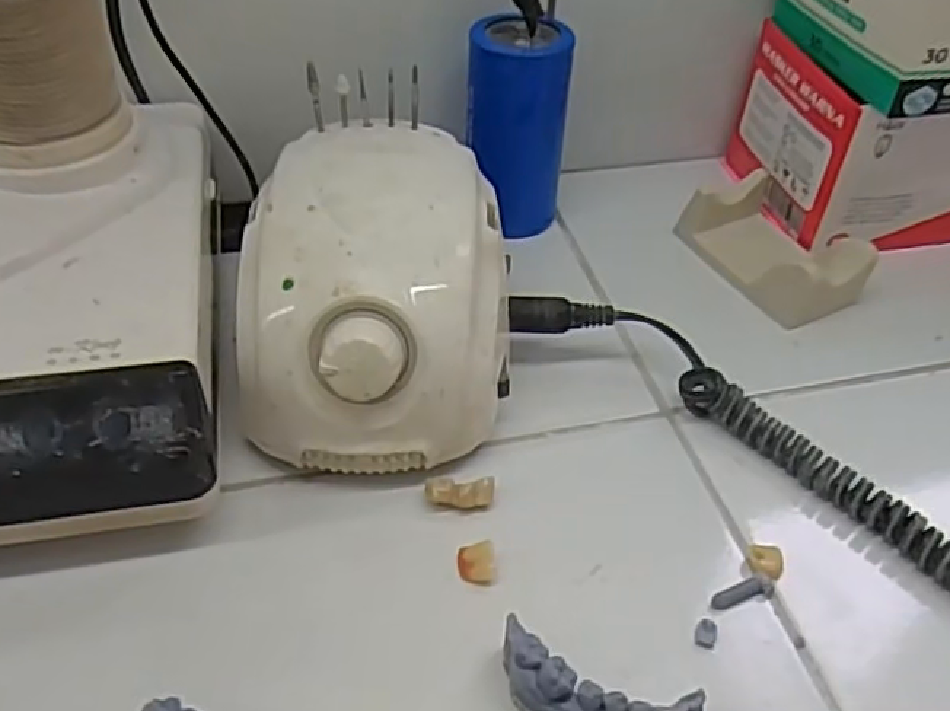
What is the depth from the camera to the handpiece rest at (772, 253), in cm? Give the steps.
Edge pixels: (694, 193), (854, 302)
Real span across the line of sight ≈ 9.8 cm
Span in pixels = sqrt((854 - 694)^2 + (302 - 193)^2) = 194 px
Focal length ≈ 870 px
Depth = focal length * real span / span in pixels = 870 * 9.8 / 194 = 43.9 cm
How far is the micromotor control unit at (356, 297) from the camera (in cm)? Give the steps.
Edge pixels: (378, 121), (376, 473)
Real span across the line of sight ≈ 14.4 cm
Span in pixels = sqrt((378 - 376)^2 + (473 - 121)^2) = 352 px
Depth = focal length * real span / span in pixels = 870 * 14.4 / 352 = 35.6 cm
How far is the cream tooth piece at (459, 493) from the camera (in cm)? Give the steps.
Edge pixels: (425, 494), (494, 493)
Real span across the line of sight ≈ 2.6 cm
Span in pixels = sqrt((494 - 425)^2 + (494 - 493)^2) = 69 px
Depth = focal length * real span / span in pixels = 870 * 2.6 / 69 = 32.8 cm
